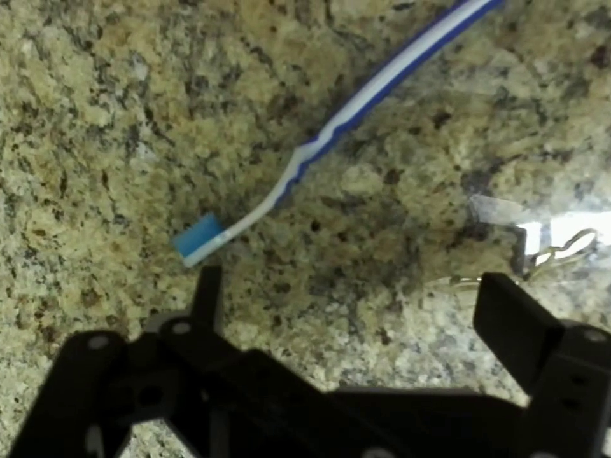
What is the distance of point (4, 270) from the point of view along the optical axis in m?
0.24

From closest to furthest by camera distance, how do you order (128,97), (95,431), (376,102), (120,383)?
1. (95,431)
2. (120,383)
3. (376,102)
4. (128,97)

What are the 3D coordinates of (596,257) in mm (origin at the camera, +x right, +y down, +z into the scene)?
(110, 11, 188)

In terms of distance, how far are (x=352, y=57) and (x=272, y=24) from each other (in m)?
0.04

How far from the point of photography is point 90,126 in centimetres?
21.4

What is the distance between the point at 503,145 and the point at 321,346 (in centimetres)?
11.4

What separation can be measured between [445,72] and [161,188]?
0.429 feet

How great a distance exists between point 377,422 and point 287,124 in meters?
0.14

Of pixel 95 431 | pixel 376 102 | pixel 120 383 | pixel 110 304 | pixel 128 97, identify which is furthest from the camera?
pixel 110 304

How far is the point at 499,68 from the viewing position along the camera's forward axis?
0.595 ft

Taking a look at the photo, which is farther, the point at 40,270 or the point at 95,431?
the point at 40,270

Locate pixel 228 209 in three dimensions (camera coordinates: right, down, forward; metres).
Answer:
(-0.035, -0.009, 0.211)

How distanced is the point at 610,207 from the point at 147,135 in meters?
0.19

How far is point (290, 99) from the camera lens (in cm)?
19.7

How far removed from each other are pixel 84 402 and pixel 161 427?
0.572ft

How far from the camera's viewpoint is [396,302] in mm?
205

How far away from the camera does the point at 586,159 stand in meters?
0.18

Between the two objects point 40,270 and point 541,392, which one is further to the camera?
point 40,270

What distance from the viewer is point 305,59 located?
0.19 meters

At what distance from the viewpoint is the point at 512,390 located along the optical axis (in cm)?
20.4

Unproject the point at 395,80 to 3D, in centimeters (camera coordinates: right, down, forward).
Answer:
(3.4, -5.7, 18.2)

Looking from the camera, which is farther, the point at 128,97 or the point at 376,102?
the point at 128,97

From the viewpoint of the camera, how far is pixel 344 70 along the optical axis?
191 mm
